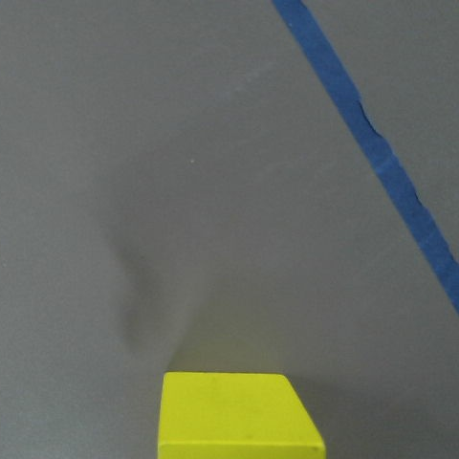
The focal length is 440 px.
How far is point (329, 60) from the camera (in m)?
0.170
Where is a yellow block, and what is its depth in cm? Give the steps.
Position in the image: (217, 415)
Edge pixels: (161, 415), (308, 415)
Apparent size = 308 - 161 = 147 px
Actual size ~ 4.9 cm
Distance from the camera = focal length * actual size / apparent size = 440 * 4.9 / 147 = 14.7 cm
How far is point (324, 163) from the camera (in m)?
0.174
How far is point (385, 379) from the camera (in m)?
0.182
